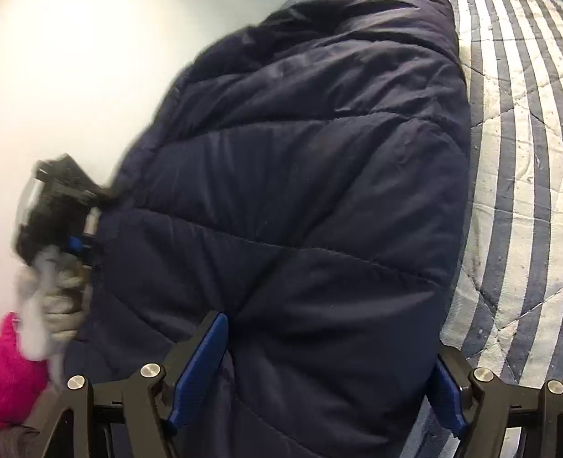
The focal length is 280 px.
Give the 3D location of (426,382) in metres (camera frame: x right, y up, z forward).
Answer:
(0.051, -0.055, 0.079)

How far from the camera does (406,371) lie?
78 millimetres

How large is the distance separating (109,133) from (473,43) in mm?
562

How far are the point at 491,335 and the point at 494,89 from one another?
15.6 cm

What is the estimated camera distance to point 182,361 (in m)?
0.08

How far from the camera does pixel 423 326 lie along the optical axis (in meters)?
0.08

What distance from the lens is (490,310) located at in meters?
0.09

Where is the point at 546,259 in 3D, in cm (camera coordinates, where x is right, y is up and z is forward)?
(11.4, -1.2, 7.9)

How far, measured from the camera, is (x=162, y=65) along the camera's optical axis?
46.9 cm

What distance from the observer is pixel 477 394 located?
5.7 centimetres

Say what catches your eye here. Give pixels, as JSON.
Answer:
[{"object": "striped quilt", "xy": [561, 206]}, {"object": "dark navy quilted jacket", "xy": [301, 178]}]

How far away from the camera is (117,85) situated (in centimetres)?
41.8

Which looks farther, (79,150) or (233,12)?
(233,12)

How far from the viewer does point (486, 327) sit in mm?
91

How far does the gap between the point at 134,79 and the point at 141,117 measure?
8.2 cm

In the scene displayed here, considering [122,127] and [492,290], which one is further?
[122,127]

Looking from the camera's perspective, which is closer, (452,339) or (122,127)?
(452,339)

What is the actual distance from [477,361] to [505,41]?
0.24m
